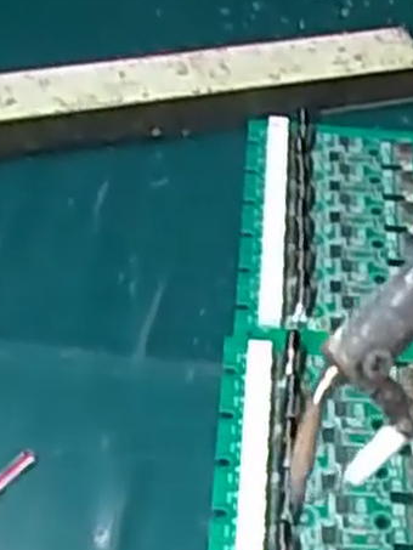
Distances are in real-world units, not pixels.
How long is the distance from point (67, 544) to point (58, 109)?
0.159 m

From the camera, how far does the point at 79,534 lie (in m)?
0.258

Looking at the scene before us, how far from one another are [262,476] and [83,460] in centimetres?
5.3

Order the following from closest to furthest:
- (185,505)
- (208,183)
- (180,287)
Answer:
(185,505) < (180,287) < (208,183)

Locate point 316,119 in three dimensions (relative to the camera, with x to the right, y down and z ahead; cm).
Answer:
(4.4, -6.2, 36.9)

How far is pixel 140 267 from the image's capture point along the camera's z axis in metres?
0.315

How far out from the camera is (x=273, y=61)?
0.363 m

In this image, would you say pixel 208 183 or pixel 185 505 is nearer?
pixel 185 505

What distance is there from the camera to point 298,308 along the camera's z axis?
11.88 inches

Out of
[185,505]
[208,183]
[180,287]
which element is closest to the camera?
[185,505]

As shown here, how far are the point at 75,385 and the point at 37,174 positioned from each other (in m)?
0.093

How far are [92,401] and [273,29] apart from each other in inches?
8.01

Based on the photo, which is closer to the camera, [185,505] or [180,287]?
[185,505]

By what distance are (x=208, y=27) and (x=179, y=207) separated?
112mm

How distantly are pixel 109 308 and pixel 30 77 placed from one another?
3.94 inches

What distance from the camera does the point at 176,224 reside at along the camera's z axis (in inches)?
13.04

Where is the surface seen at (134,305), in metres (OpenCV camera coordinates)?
(-0.023, 0.010, 0.307)

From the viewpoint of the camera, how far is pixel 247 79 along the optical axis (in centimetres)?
35.7

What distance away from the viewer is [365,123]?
364 millimetres

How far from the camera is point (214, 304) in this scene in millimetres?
308

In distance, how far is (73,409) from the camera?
0.281m

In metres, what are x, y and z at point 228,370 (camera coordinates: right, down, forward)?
(0.007, 0.030, 0.287)

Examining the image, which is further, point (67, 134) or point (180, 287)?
point (67, 134)
